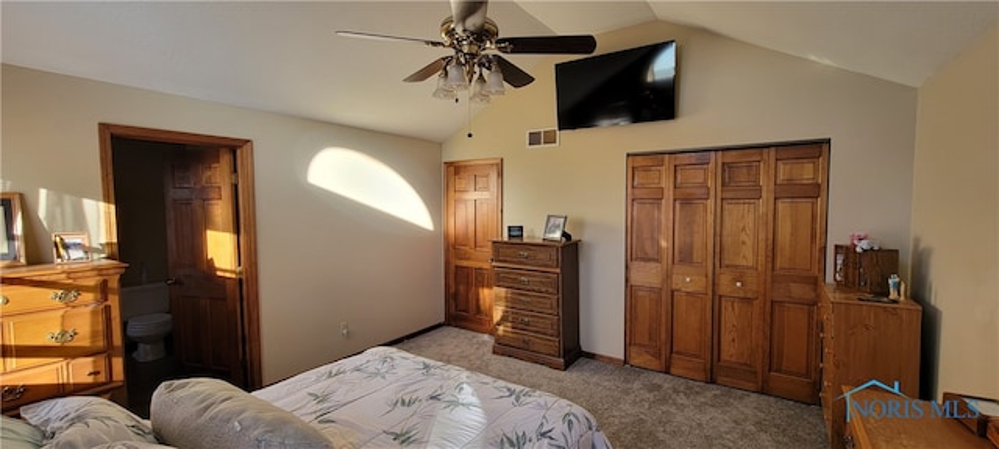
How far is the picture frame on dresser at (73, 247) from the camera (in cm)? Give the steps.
Opposite edges: (53, 246), (90, 246)
Real size ≈ 20.7 cm
Apparent size = 90 - 53 = 37 px
Focal length ≈ 410 px
Depth = focal length · real size / apparent size = 410 · 20.7 / 37 = 229.4 cm
